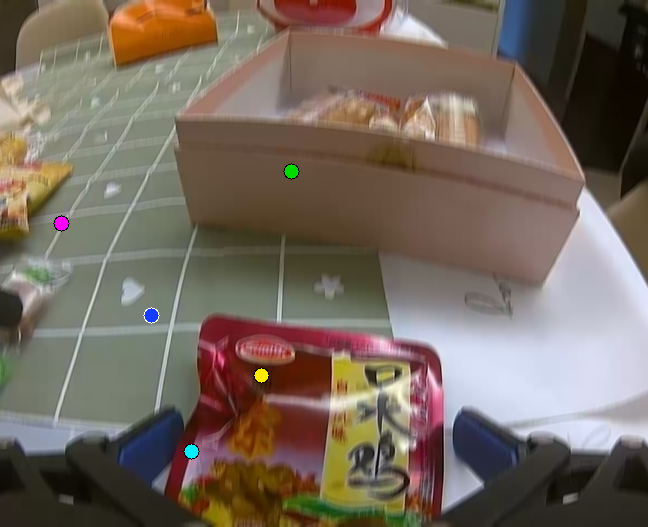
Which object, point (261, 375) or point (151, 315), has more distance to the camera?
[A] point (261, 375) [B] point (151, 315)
[B]
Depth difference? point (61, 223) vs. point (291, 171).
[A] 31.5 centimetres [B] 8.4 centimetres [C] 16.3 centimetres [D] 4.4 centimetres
[D]
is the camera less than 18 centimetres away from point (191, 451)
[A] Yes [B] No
[A]
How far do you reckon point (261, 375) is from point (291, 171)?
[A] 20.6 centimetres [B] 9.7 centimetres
[B]
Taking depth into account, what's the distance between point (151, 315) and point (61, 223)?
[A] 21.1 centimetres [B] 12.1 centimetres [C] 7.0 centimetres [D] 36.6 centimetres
[B]
